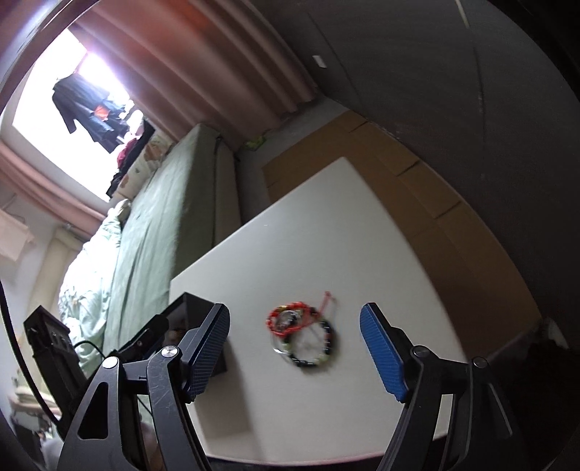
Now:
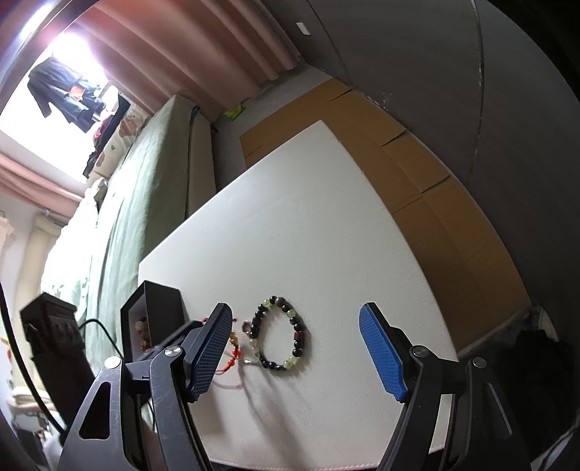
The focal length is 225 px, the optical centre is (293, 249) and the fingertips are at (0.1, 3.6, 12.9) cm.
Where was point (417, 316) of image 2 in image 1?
[428, 322]
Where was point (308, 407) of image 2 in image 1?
[337, 405]
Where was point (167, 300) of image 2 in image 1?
[204, 312]
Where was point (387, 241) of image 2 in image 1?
[402, 258]
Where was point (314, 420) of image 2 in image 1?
[340, 414]
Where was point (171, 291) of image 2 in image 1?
[207, 303]
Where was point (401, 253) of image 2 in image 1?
[414, 269]
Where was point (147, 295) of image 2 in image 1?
[188, 306]
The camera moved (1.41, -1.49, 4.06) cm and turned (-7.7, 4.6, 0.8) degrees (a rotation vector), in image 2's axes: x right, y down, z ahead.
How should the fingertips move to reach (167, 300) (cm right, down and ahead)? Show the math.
Same point in image 1: (204, 312)
Lens distortion: too large to triangulate
Estimated depth ≈ 25.8 cm
Right of the camera ≈ -16.7 cm
Down from the camera ≈ 6.8 cm
From the fingertips = (right, down, depth) − fingertips = (-16.7, 6.8, 25.8) − (0.1, 3.6, 12.9) = (-16.8, 3.2, 12.9) cm
Between the fingers? no
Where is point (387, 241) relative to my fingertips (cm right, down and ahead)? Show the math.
Same point in image 1: (402, 258)
Lens distortion: small
Corrected for the turn = (402, 258) rotated by (7.7, -4.6, -0.8) degrees = (381, 227)
Parallax in y = 227 − 241 = -14 px
Pixels from centre = 227 − 249 = -22 px
Depth = (focal length × move down − pixels from centre × move ahead) ÷ parallax = (225 × (-1.49) − (-22) × 4.06) ÷ (-14) = (-335.25 − (-89.32)) ÷ (-14) = -245.93 ÷ (-14) = 17.6 cm
Right of the camera ≈ 7.9 cm
Down from the camera ≈ -0.7 cm
From the fingertips = (right, down, depth) − fingertips = (7.9, -0.7, 17.6) − (0.1, 3.6, 12.9) = (7.8, -4.3, 4.7) cm
Between the fingers? no
